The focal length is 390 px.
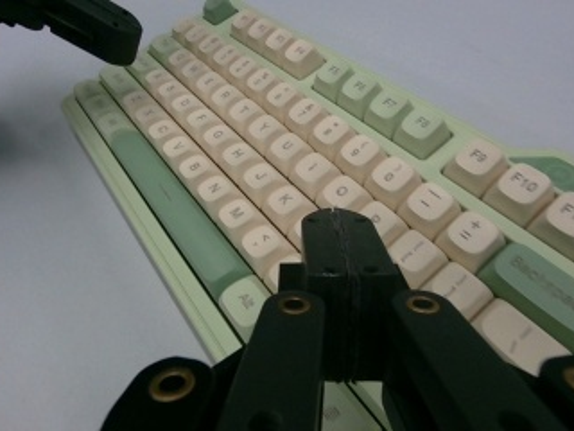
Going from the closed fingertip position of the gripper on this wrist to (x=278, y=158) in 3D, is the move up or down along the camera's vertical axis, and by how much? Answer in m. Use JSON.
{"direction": "up", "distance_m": 0.032}

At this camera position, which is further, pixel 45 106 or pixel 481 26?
pixel 45 106

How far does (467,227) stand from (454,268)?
0.63 inches

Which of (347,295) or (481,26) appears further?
(481,26)

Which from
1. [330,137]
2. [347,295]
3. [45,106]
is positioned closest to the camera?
[347,295]

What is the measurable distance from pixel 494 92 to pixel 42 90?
0.33m

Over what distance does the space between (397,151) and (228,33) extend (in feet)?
0.51

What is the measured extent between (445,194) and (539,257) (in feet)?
0.12

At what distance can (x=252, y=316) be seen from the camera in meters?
0.14

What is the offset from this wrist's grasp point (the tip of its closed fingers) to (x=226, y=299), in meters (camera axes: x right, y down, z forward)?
(-0.034, 0.024, 0.030)

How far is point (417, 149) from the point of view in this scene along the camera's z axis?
0.16m

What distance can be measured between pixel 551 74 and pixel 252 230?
19.7 cm

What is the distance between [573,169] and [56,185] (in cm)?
26.8

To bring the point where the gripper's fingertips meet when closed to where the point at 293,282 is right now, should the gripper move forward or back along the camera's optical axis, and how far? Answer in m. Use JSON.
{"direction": "back", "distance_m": 0.029}

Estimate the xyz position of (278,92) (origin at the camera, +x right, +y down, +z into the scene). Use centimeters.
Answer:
(-0.4, -6.2, 19.8)

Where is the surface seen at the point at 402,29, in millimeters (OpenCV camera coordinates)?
(82, -131, 272)

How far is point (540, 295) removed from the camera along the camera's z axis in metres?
0.12

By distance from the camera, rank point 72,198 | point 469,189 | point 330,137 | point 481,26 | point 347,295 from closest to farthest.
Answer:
point 347,295, point 469,189, point 330,137, point 72,198, point 481,26

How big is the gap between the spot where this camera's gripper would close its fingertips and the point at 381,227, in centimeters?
4.0

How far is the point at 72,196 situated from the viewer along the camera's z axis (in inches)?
9.16

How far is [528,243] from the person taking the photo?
5.16 inches

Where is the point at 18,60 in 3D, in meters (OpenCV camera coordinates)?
(-0.240, -0.139, 0.354)

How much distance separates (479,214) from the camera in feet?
0.44

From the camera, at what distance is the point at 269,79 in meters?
0.20

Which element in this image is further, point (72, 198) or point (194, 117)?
point (72, 198)

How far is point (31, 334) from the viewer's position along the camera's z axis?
18.2 cm

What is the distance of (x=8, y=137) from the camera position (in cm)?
28.3
